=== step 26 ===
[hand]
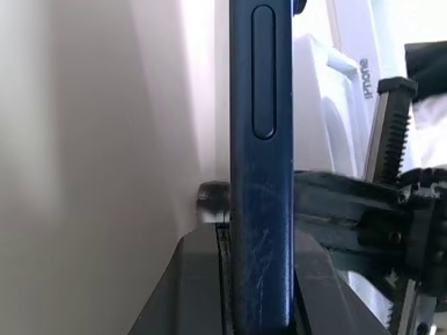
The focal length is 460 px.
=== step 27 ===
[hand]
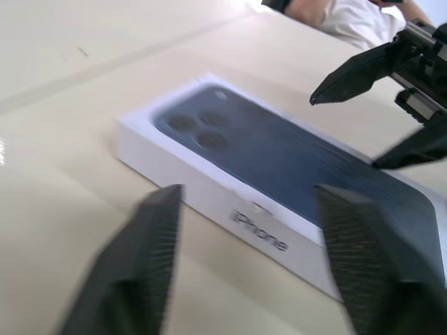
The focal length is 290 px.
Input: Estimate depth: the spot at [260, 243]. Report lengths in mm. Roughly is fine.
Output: 140mm
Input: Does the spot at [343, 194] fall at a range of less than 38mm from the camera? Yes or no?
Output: No
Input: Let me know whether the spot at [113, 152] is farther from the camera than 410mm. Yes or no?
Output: No
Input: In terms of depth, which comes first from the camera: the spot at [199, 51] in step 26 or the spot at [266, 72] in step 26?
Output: The spot at [266, 72] in step 26
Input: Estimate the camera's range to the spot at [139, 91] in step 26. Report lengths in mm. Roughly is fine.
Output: 137mm
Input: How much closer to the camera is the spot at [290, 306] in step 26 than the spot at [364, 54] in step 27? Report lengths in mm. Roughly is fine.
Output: 118mm
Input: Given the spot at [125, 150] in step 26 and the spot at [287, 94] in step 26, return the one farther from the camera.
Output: The spot at [125, 150] in step 26
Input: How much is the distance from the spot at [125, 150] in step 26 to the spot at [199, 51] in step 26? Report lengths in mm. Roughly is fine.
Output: 66mm
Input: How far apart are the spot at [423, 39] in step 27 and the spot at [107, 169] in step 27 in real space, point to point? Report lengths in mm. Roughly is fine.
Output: 212mm
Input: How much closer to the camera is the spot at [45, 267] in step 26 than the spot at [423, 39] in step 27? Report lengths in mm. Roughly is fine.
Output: 86mm
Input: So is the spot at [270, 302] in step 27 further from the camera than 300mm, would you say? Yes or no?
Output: No
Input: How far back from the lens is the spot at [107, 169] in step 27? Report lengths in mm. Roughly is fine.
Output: 166mm
